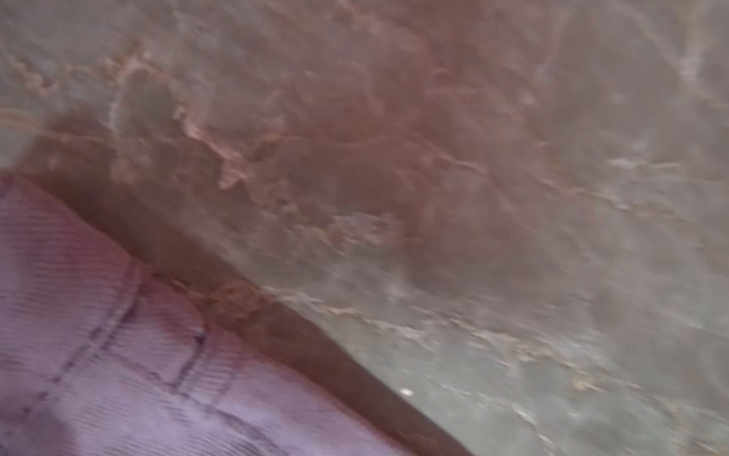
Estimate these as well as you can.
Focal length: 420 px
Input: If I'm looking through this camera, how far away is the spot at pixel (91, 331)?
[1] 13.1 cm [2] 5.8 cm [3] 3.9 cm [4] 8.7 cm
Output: [4]
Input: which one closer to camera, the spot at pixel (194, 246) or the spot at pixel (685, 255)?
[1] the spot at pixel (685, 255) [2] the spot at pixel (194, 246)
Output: [2]
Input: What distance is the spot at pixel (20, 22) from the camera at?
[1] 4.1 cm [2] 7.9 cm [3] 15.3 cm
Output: [2]
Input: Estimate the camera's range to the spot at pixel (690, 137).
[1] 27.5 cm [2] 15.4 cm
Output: [2]
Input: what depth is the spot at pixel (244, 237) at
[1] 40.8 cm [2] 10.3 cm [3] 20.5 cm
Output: [2]
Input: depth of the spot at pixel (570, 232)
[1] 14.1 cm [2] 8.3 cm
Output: [1]
